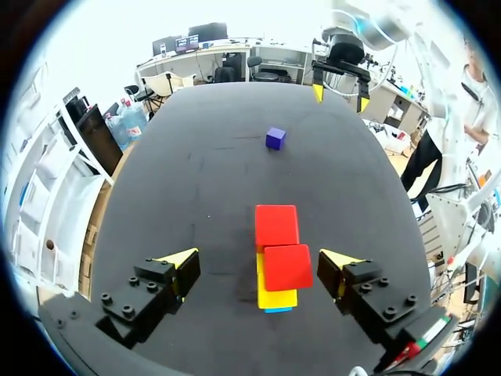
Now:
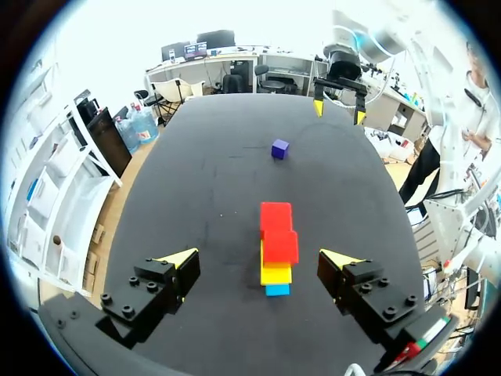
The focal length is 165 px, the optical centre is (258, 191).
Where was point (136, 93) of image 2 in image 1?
[126, 89]
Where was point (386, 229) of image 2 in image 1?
[393, 227]
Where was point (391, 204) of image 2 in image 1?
[396, 199]
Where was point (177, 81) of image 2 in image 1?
[167, 75]
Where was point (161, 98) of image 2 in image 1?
[152, 92]
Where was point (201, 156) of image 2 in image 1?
[187, 148]
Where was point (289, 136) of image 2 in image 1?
[285, 125]
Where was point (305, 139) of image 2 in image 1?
[303, 127]
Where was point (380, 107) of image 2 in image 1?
[376, 99]
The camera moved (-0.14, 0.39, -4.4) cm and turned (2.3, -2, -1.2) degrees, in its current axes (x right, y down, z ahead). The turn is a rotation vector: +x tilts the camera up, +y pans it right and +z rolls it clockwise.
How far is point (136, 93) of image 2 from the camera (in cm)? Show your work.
Match in image 1: (126, 89)
Lens distortion: too large to triangulate
Estimated depth ≈ 136.4 cm
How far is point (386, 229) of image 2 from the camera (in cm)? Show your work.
Match in image 1: (393, 227)
Lens distortion: too large to triangulate
Estimated depth ≈ 26.9 cm
